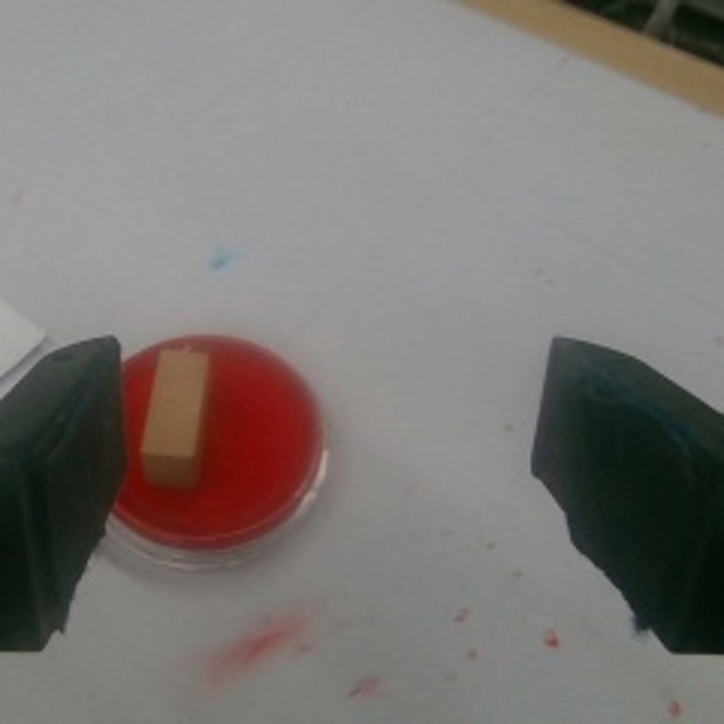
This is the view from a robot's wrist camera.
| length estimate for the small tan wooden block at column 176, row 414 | 4.0cm. |
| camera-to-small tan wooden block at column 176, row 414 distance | 18.5cm. |
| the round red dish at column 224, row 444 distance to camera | 20.6cm. |
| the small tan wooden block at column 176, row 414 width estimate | 1.6cm. |
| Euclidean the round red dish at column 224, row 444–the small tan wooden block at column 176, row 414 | 2.7cm. |
